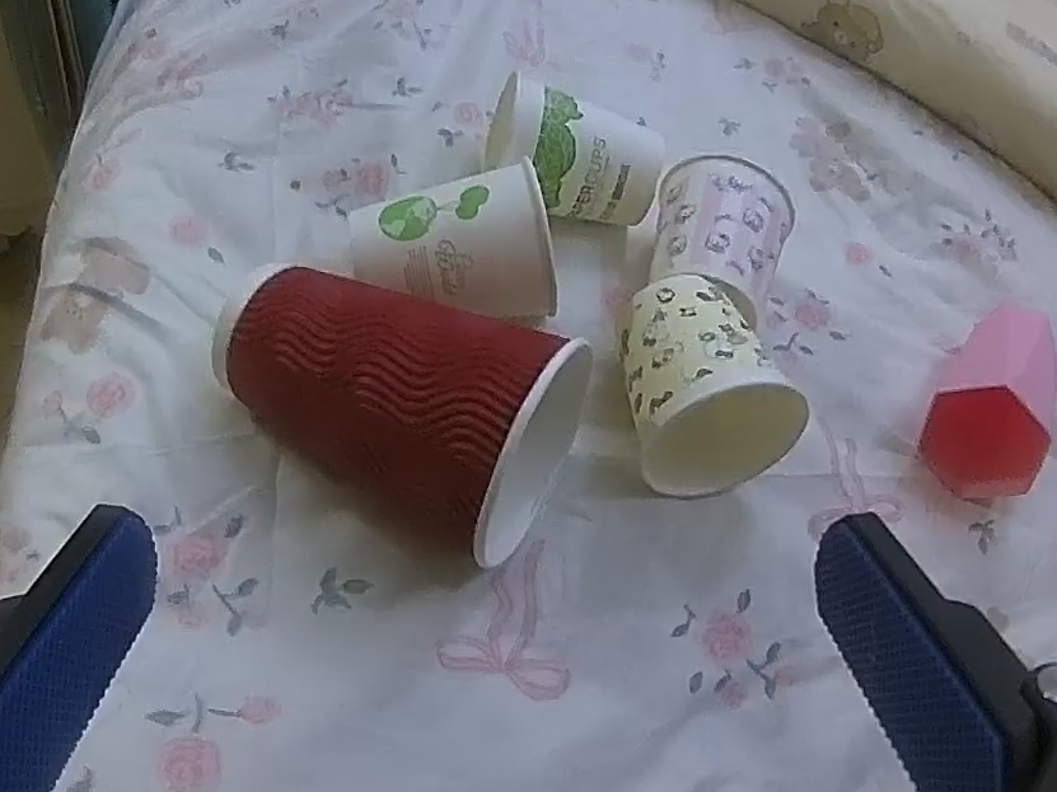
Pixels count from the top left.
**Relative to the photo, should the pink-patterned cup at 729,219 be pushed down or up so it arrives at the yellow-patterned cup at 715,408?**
Down.

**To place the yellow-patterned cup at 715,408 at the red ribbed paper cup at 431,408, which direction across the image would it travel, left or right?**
Left.

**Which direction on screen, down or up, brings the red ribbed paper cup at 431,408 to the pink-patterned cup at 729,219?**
Up.

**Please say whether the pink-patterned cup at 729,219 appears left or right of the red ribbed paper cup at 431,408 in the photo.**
Right.

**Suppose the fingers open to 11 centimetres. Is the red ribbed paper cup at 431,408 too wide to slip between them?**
No.

